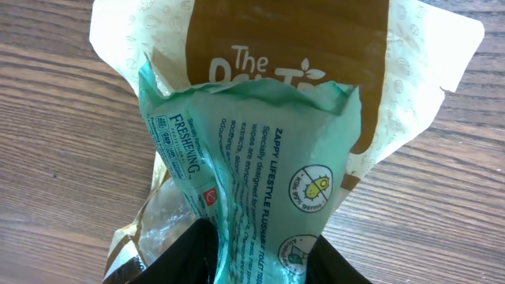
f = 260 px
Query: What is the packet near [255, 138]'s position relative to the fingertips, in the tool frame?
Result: Shift 0.1cm right, 4.4cm up and 1.0cm back.
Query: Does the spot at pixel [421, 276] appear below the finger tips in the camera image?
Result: Yes.
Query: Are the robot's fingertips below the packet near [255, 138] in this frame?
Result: Yes.
